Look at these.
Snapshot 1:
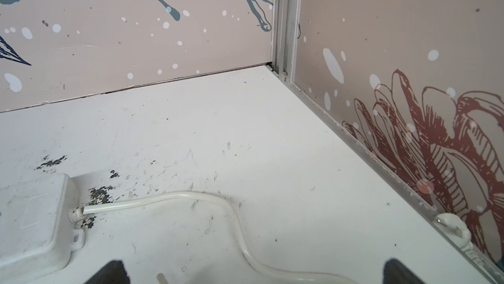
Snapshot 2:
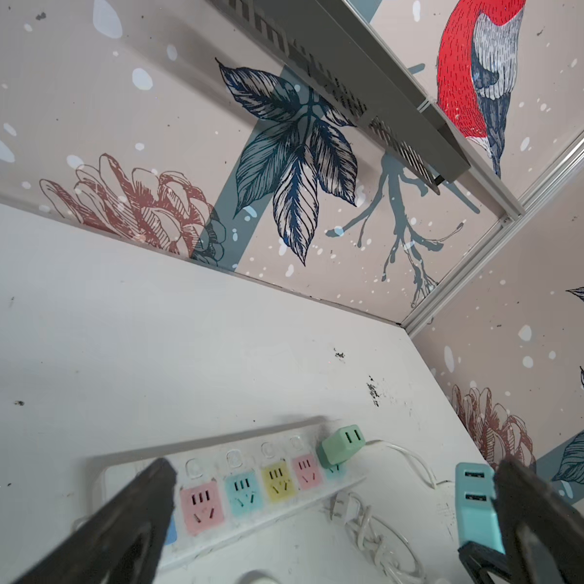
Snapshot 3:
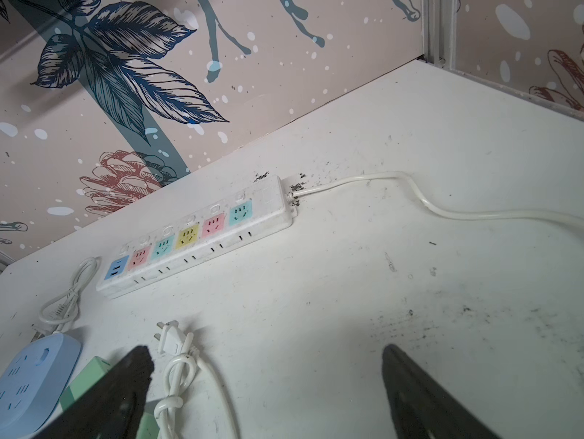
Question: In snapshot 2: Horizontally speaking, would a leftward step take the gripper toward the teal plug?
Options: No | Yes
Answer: No

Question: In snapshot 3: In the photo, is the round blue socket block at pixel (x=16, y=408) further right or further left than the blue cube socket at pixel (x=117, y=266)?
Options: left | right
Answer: left

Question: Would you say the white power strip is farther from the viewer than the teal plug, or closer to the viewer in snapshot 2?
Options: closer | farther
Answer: farther

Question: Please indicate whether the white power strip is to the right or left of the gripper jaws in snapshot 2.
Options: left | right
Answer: left

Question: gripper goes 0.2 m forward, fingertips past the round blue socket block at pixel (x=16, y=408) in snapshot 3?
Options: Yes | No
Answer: Yes

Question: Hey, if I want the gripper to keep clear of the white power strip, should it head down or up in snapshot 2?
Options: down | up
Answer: up

